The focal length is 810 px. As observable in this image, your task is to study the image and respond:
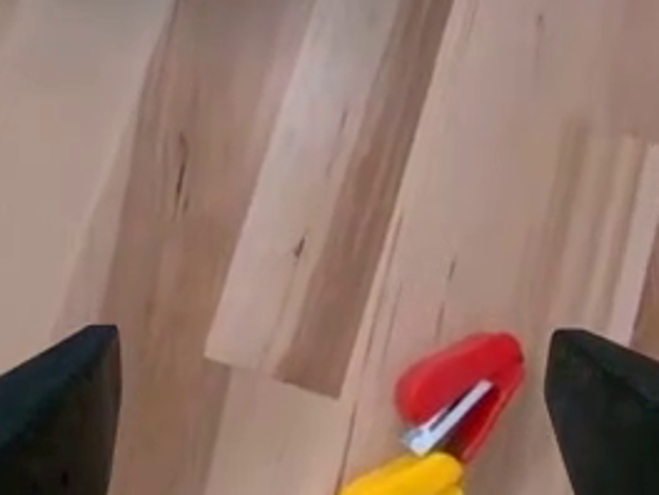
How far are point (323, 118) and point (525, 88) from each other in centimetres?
7.1

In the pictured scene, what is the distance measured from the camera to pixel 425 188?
267mm

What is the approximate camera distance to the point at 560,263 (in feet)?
0.897

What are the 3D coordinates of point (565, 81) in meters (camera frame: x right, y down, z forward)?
(0.080, -0.057, 0.282)

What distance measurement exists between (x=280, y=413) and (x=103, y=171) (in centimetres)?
9.2

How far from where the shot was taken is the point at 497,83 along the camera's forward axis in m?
0.276

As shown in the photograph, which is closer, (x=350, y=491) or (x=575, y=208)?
(x=350, y=491)

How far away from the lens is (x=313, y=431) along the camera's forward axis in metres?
0.249

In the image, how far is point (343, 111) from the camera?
0.264m

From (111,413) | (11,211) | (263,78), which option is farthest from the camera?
(263,78)

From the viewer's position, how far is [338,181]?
261 millimetres

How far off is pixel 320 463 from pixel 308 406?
0.018 metres

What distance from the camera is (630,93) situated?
0.286 metres

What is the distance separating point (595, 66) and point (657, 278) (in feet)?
0.247

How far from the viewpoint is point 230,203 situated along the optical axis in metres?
0.252

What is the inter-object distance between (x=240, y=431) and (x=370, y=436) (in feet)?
0.133

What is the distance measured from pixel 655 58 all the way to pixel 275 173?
141mm

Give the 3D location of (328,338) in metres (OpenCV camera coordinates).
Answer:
(-0.001, 0.028, 0.254)

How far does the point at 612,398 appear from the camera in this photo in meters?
0.093

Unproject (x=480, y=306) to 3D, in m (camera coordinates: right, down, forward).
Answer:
(0.048, 0.019, 0.266)

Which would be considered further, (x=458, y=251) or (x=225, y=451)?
(x=458, y=251)

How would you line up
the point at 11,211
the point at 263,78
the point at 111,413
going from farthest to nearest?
the point at 263,78 → the point at 11,211 → the point at 111,413

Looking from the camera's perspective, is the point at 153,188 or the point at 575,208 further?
the point at 575,208
